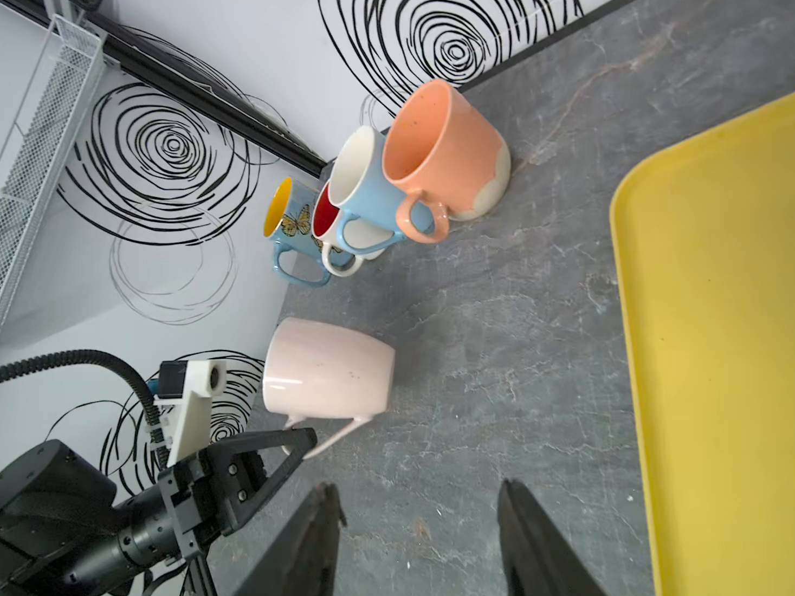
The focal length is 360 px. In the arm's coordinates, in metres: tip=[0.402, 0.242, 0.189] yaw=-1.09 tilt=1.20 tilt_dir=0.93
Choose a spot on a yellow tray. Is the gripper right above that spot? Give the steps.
Yellow tray: at (781, 225)
Where the gripper would land: (638, 507)
Gap right in the picture ≈ 0.101 m
Gap up in the picture ≈ 0.116 m
Picture right, in the arm's axes = (cos(yaw), sin(yaw)) = (cos(-1.09), sin(-1.09)) = (0.462, -0.887)
Picture up, in the arm's axes = (-sin(yaw), cos(yaw)) = (0.887, 0.462)
Move = gap right × picture right + gap up × picture up = 0.101 × (0.462, -0.887) + 0.116 × (0.887, 0.462) = (0.150, -0.036) m
New position = tip + move = (0.402, 0.242) + (0.150, -0.036) = (0.552, 0.206) m
Distance to move = √(0.150² + (-0.036)²) = 0.154 m
Lined up (within 0.02 m)? 0.154 ≥ 0.02, so no
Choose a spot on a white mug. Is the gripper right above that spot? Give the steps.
White mug: at (362, 234)
Where the gripper would land: (638, 507)
Gap right in the picture ≈ -0.189 m
Gap up in the picture ≈ 0.246 m
Picture right, in the arm's axes = (cos(yaw), sin(yaw)) = (cos(-1.09), sin(-1.09)) = (0.462, -0.887)
Picture up, in the arm's axes = (-sin(yaw), cos(yaw)) = (0.887, 0.462)
Move = gap right × picture right + gap up × picture up = -0.189 × (0.462, -0.887) + 0.246 × (0.887, 0.462) = (0.131, 0.281) m
New position = tip + move = (0.402, 0.242) + (0.131, 0.281) = (0.533, 0.523) m
Distance to move = √(0.131² + 0.281²) = 0.310 m
Lined up (within 0.02 m)? 0.310 ≥ 0.02, so no
